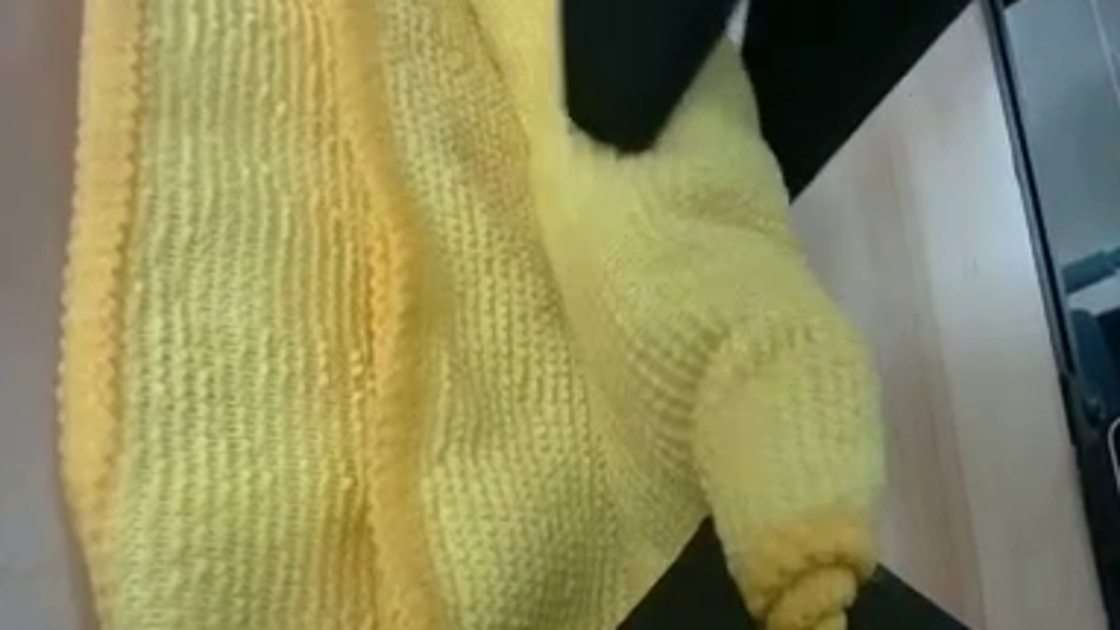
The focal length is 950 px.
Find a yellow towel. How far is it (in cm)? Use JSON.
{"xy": [461, 347], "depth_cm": 11.1}
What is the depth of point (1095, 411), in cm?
26.0
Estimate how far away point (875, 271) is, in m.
0.199
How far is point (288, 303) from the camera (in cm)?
10.1
